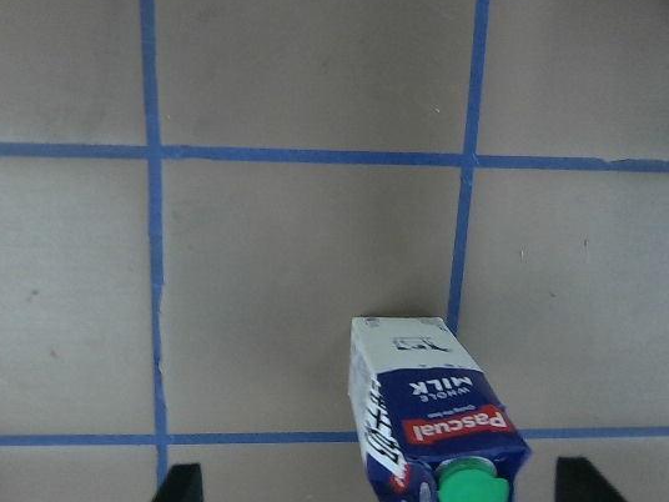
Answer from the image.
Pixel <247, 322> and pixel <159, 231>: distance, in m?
~0.099 m.
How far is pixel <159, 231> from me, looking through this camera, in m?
~0.442 m.
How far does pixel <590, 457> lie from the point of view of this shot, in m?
~0.523 m.
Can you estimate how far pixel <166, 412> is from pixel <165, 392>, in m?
~0.018 m.
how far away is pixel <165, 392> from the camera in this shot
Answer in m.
~0.474 m.
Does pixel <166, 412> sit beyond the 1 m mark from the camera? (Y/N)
N.
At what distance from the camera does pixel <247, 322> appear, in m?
~0.466 m.
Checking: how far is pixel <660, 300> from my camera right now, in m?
~0.491 m.
